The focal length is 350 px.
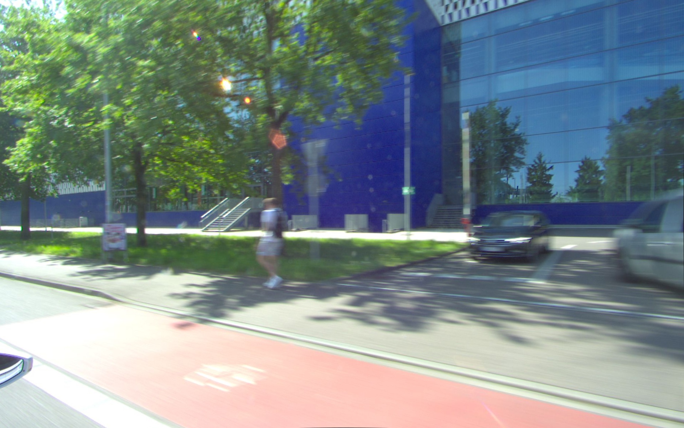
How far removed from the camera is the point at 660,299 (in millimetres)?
5630

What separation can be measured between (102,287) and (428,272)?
753 cm

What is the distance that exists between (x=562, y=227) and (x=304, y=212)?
19.8 metres

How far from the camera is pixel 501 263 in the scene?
1044 centimetres

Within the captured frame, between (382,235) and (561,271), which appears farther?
(382,235)

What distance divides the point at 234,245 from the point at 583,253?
15.7m

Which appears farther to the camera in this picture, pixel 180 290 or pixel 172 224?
pixel 172 224

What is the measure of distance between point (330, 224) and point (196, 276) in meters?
20.3

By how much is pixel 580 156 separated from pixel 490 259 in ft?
65.3

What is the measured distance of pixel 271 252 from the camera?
718cm

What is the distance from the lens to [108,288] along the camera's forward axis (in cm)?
748

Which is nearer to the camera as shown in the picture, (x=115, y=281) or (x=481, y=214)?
(x=115, y=281)

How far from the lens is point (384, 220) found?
85.9 feet

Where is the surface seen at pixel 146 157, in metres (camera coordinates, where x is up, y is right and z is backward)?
(3.40, -10.91, -19.50)

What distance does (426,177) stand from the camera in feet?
89.0

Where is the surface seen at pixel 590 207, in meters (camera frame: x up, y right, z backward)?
(0.90, 17.94, -25.29)

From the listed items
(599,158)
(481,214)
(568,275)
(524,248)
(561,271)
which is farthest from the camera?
(481,214)

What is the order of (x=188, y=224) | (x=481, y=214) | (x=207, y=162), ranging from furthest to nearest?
(x=188, y=224) > (x=481, y=214) > (x=207, y=162)

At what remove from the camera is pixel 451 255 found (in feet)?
41.1

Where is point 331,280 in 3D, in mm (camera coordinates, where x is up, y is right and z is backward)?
(-1265, -237, -7667)

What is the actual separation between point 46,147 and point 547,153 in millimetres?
30811

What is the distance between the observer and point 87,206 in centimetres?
5073

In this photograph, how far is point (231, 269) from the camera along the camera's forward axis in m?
8.96
